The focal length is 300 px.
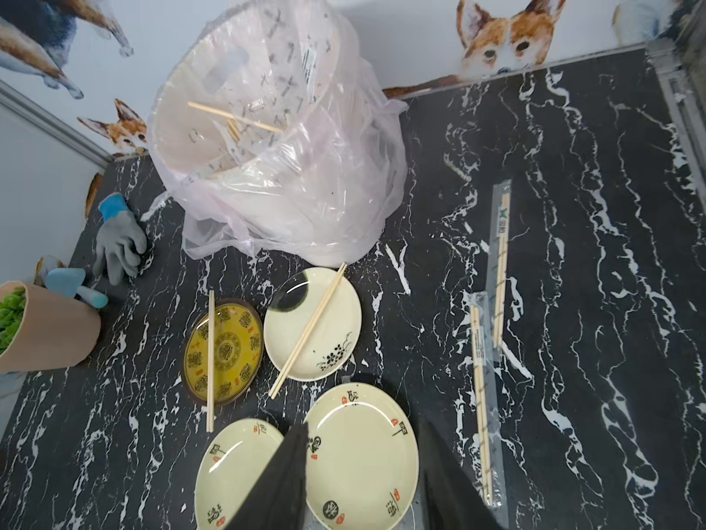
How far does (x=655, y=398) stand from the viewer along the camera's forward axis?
28.6cm

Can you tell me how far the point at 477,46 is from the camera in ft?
1.542

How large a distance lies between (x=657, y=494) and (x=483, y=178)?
37.0 centimetres

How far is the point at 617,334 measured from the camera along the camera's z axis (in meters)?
0.314

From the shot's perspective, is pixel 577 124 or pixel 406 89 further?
pixel 406 89

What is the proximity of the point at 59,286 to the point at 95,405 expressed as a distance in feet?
0.891

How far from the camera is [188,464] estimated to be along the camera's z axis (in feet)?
1.425

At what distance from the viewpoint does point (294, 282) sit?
1.499 ft

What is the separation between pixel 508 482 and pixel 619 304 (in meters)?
0.369

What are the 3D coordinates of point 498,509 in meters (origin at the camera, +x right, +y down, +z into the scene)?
(0.034, 0.052, 0.066)

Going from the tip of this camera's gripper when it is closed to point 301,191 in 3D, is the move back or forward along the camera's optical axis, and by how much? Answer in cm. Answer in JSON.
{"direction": "forward", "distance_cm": 15.8}

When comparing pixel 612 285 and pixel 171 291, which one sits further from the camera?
pixel 171 291

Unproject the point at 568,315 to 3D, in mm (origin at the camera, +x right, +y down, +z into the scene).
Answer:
(253, 55, 336)

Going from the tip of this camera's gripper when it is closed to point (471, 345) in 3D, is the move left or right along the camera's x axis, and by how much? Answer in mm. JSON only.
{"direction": "right", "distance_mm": 138}

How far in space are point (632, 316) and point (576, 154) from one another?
8.23 inches

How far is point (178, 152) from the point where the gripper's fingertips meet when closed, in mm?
294

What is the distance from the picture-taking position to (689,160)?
34.8cm

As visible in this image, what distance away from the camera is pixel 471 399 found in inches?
13.42

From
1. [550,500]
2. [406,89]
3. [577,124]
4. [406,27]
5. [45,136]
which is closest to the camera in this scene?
[550,500]

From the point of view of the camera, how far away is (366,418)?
0.368 meters

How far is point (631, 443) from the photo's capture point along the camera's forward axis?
0.923 ft

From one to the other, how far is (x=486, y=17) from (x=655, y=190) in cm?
32.0

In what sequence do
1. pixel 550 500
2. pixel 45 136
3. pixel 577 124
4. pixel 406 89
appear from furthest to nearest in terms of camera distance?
pixel 45 136, pixel 406 89, pixel 577 124, pixel 550 500

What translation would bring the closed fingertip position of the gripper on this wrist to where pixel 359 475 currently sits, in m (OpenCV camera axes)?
(0.000, 0.181, 0.256)

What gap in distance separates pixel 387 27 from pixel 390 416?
0.530 metres

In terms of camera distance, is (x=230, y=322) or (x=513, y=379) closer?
(x=513, y=379)

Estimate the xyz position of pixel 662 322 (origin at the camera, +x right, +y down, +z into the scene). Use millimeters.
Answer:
(333, 58, 304)
